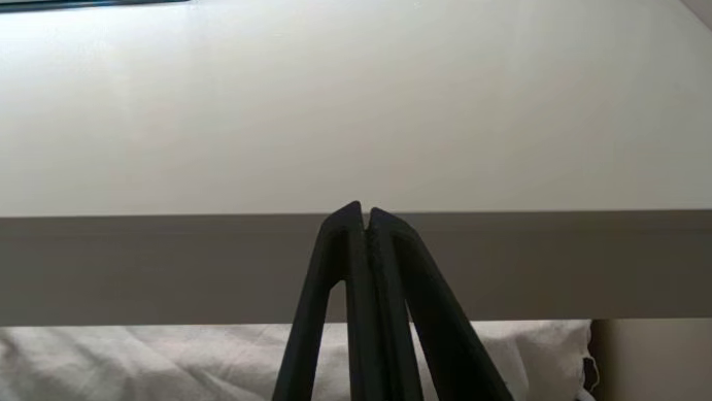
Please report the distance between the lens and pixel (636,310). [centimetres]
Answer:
44.4 centimetres
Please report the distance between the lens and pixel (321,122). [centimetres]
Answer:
44.9 centimetres
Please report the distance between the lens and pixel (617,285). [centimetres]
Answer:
42.6 centimetres
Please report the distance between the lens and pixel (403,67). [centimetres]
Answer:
51.1 centimetres
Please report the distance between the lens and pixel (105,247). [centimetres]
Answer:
38.0 centimetres
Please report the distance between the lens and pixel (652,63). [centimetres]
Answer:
52.4 centimetres
